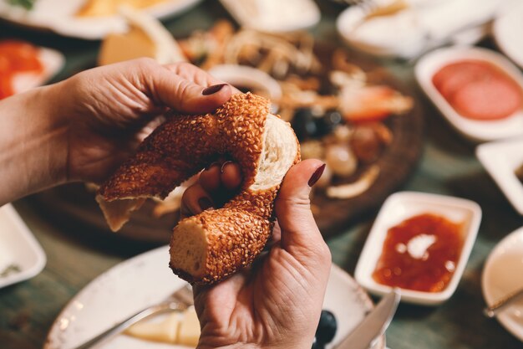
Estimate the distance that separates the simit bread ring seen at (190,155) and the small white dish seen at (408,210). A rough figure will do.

roughly 23 cm

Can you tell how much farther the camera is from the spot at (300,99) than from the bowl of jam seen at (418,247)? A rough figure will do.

roughly 15 cm

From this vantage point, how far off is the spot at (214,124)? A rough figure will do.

roughly 51 cm

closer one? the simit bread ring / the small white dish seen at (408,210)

the simit bread ring

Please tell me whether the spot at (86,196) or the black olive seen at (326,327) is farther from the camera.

the spot at (86,196)

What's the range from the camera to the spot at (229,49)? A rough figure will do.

roughly 90 cm

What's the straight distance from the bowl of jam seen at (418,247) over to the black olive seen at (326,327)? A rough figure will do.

roughly 13 cm

